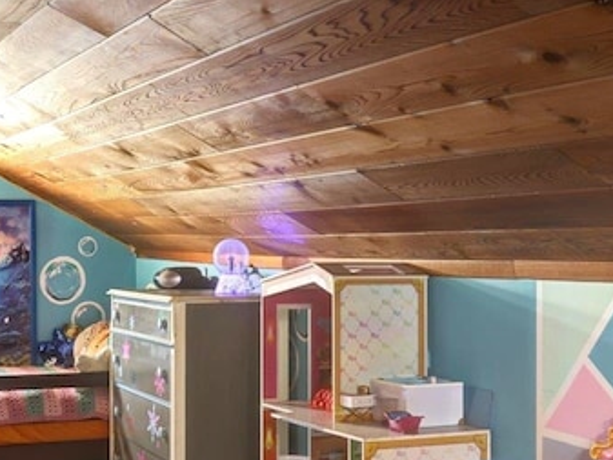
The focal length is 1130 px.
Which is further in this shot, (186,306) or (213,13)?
(186,306)

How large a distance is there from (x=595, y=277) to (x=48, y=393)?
296 cm

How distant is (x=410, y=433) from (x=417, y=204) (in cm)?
67

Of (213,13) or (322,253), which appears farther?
(322,253)

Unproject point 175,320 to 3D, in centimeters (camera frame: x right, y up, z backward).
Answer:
(-50, -35, -433)

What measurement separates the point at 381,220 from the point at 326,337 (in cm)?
79

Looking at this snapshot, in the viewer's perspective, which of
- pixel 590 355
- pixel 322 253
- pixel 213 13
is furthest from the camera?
pixel 322 253

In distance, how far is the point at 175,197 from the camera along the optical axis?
4507 mm

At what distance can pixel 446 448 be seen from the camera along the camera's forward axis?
3.29 meters

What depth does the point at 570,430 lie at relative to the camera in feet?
9.96

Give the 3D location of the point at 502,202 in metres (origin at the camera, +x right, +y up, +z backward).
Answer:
(0.47, 0.07, -2.79)

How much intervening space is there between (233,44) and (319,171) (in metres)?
0.71

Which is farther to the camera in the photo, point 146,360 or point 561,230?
point 146,360

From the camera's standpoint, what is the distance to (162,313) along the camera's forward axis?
176 inches

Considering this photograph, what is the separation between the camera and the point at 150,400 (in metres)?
4.62

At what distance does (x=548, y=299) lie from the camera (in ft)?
10.2

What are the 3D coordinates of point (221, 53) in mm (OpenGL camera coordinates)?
(-207, 427, -2734)

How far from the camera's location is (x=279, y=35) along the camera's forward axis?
2496 mm

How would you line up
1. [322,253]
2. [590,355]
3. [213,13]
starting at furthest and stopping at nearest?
[322,253], [590,355], [213,13]

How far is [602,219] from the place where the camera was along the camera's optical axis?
2611 millimetres

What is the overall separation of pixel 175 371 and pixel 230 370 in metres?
0.24

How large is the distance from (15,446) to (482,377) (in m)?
2.48

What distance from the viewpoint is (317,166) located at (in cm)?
323
